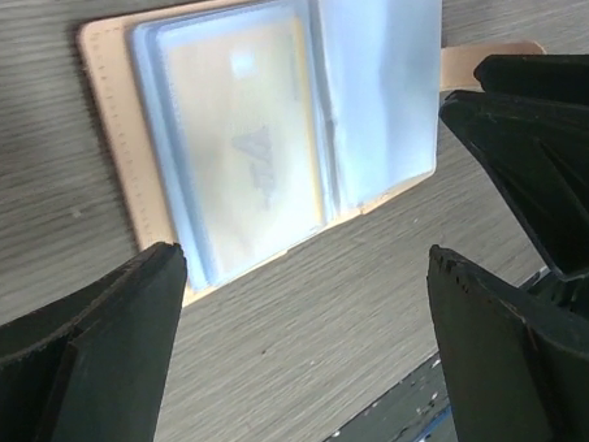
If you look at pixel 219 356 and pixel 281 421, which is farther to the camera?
pixel 281 421

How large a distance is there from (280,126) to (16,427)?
0.14 metres

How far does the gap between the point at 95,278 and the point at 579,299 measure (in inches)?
15.35

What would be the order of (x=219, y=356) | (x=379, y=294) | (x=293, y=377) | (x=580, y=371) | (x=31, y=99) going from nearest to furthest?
(x=580, y=371) < (x=31, y=99) < (x=219, y=356) < (x=293, y=377) < (x=379, y=294)

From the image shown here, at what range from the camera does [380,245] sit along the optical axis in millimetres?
263

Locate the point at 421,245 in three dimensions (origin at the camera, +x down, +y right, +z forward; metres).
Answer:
(0.013, 0.072, 0.287)

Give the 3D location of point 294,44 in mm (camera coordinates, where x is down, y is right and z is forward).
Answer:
(-65, 0, 184)

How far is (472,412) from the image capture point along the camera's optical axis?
0.11 m

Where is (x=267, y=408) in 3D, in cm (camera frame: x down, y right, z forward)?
(8.9, -1.3, 24.7)

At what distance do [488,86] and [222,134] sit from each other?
0.385 feet

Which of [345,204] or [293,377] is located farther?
[293,377]

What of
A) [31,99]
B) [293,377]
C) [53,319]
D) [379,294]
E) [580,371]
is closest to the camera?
[580,371]

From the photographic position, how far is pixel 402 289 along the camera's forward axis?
288 millimetres

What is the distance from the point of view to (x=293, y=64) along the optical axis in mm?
186

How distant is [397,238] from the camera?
270 mm

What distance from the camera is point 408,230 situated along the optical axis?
0.901ft

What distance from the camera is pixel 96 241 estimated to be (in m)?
0.17

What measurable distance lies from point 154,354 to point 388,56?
0.495 ft

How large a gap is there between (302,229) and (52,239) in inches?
3.73

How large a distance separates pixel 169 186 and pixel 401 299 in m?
0.17

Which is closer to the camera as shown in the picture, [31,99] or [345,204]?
[31,99]

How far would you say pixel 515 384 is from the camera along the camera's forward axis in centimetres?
8.6

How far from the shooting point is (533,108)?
0.17m
